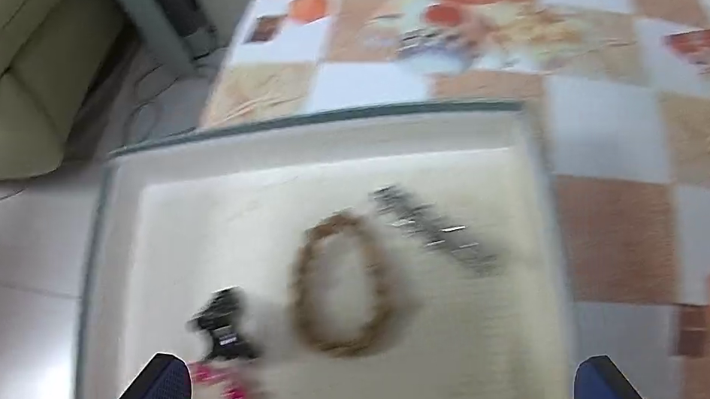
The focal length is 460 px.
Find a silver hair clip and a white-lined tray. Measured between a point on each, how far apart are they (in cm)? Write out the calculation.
Silver hair clip: pixel (437, 229), depth ≈ 20.8 cm
White-lined tray: pixel (527, 155), depth ≈ 19.8 cm
Difference in the image plane ≈ 5.1 cm
Depth difference = 20.8 - 19.8 = 1.0 cm
Distance = √(difference in the image plane² + depth difference²) = √(5.1² + 1.0²) = 5.2 cm
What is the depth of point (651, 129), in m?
0.220
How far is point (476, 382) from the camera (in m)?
0.182
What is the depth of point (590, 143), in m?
0.222
